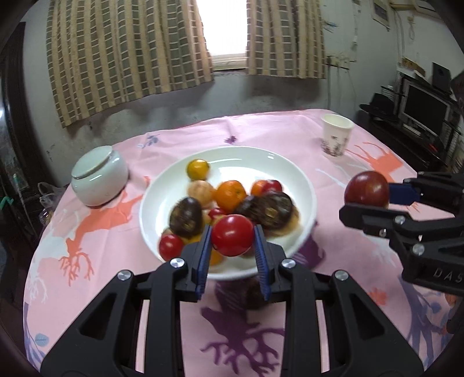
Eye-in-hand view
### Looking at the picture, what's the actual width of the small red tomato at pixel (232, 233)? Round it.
3cm.

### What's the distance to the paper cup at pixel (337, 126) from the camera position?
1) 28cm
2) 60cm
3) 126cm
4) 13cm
1

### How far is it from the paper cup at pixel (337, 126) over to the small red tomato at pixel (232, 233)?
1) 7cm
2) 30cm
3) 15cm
2

